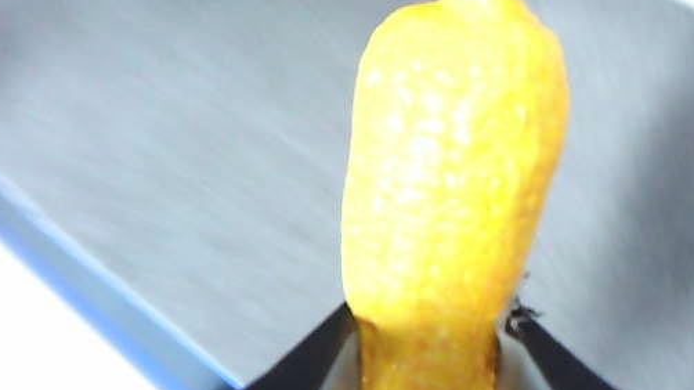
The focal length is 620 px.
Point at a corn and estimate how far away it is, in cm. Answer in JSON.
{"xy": [455, 186], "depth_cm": 9.9}
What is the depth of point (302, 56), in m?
0.338
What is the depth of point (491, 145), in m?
0.097
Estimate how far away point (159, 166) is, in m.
0.344
